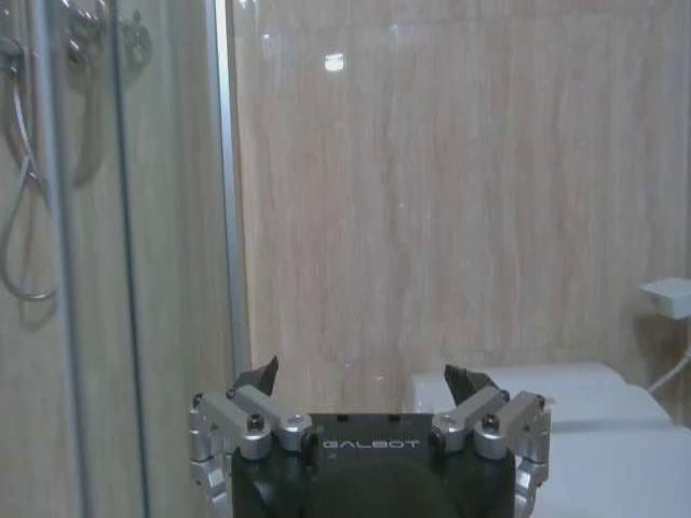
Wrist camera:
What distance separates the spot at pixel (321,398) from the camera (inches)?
Around 33.9 in
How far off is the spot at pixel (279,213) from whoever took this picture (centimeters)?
Around 85.6 cm
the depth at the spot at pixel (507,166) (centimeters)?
Around 83.3 cm
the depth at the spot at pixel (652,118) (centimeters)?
Around 82.1 cm
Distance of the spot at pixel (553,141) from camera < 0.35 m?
No
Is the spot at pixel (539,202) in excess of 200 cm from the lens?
No
